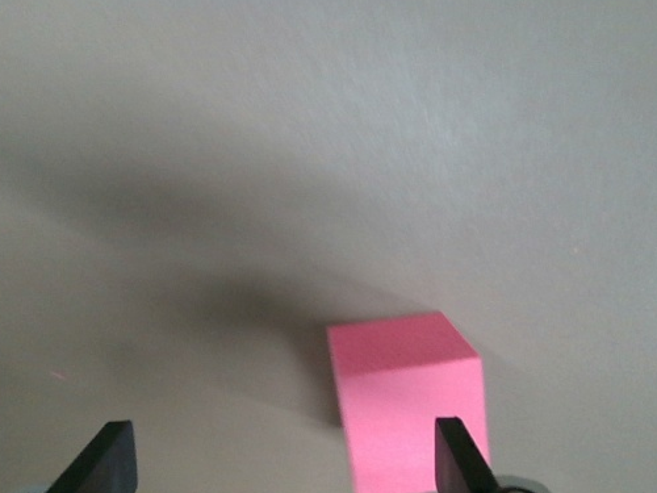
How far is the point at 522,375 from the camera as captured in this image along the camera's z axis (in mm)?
272

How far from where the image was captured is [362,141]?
0.795 feet

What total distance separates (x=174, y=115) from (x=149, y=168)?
28 millimetres

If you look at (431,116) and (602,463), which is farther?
(602,463)

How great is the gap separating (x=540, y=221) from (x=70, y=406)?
10.23 inches

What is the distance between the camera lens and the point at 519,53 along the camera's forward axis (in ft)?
0.78

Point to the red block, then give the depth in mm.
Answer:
(410, 399), 211 mm

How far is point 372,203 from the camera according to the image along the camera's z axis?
0.816ft

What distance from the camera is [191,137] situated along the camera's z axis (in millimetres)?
238

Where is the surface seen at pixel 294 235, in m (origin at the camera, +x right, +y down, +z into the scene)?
(-0.017, -0.005, 0.250)

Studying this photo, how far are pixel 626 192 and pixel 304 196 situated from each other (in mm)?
161

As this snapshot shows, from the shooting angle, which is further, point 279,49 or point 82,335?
point 82,335

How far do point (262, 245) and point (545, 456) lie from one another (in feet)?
0.64

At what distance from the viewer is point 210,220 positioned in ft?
0.81

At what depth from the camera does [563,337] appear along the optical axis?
26.9 cm

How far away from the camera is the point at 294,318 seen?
0.26 metres

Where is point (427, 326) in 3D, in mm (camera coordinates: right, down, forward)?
(48, 39, 247)

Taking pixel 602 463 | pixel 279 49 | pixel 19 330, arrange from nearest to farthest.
pixel 279 49
pixel 19 330
pixel 602 463
